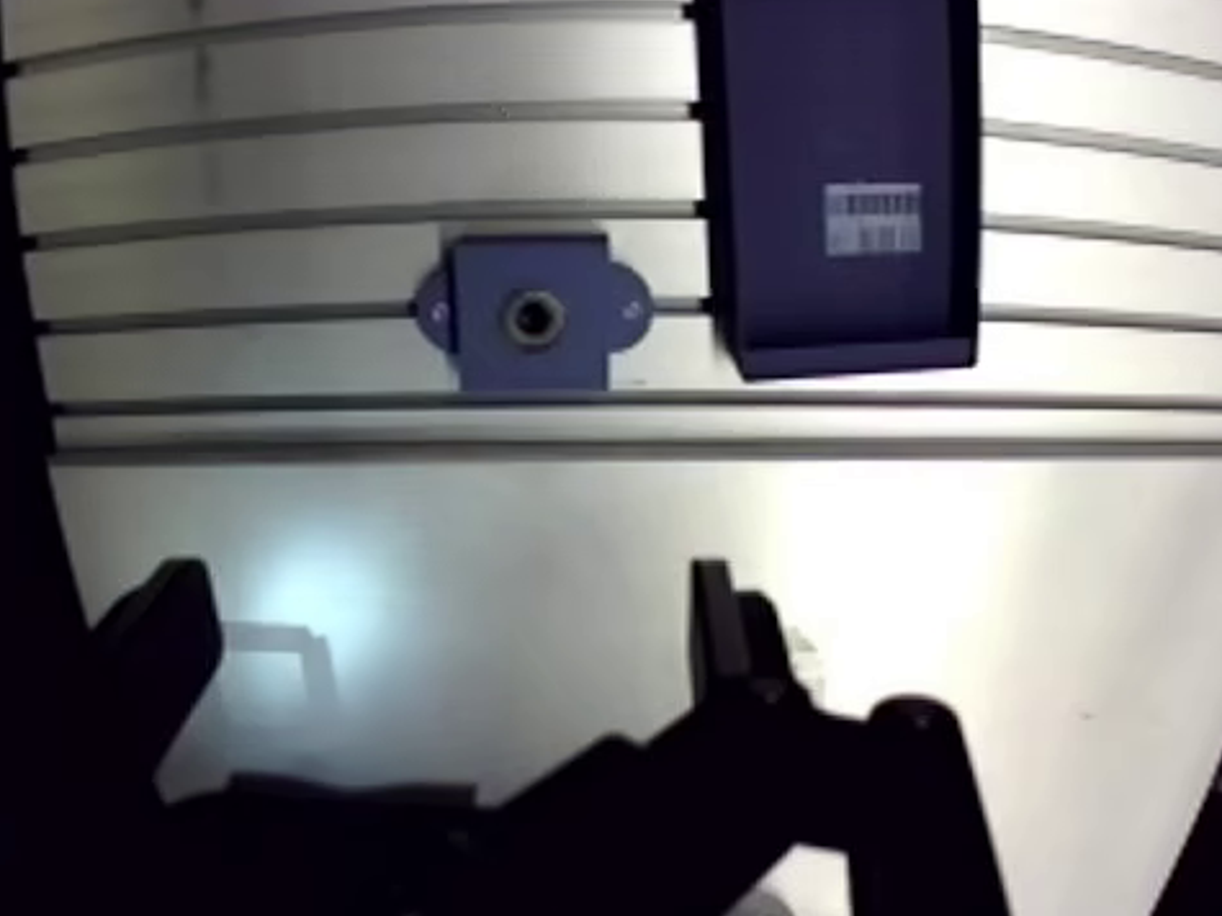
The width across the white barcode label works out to 3.6 cm.
